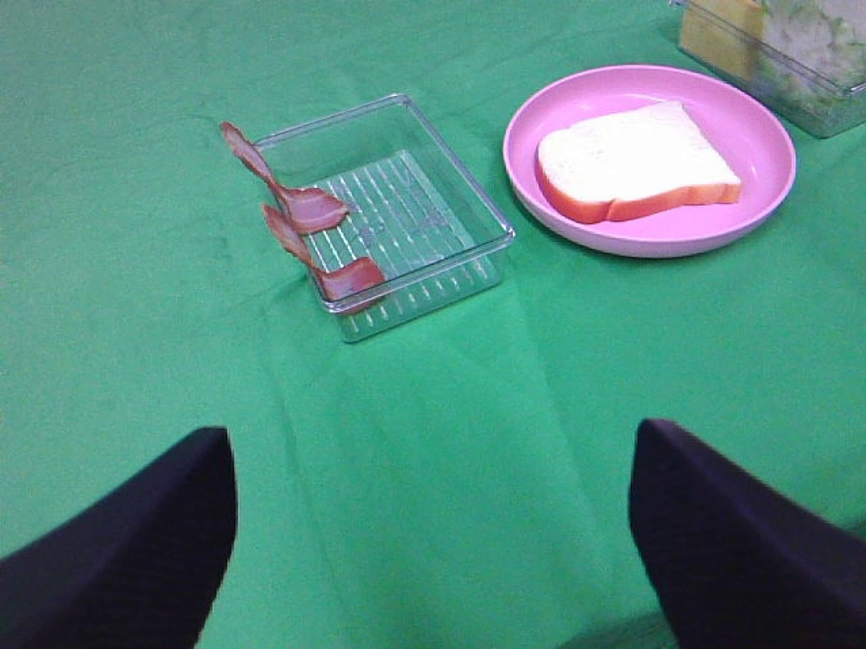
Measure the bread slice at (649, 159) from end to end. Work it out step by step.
True size ≈ 13.3 cm
Edge pixels: (537, 178), (715, 149)
Size in the image = √((715 − 537)² + (178 − 149)²) = 180 px
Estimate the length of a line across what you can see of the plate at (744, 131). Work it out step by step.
True size ≈ 20.6 cm
Edge pixels: (505, 160), (794, 160)
Size in the image = 794 − 505 = 289 px
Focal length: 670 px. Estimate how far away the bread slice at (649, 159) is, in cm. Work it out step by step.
Distance from the camera = focal length × true size ÷ size in the image = 670 × 13.3 ÷ 180 = 49.5 cm
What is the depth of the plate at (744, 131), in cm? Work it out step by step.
Distance from the camera = focal length × true size ÷ size in the image = 670 × 20.6 ÷ 289 = 47.8 cm
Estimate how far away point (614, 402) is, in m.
0.40
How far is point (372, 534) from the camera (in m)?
0.36
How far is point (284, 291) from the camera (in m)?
0.48
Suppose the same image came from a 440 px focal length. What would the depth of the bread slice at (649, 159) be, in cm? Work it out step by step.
Distance from the camera = focal length × true size ÷ size in the image = 440 × 13.3 ÷ 180 = 32.5 cm
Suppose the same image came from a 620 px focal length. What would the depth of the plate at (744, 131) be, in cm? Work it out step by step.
Distance from the camera = focal length × true size ÷ size in the image = 620 × 20.6 ÷ 289 = 44.2 cm
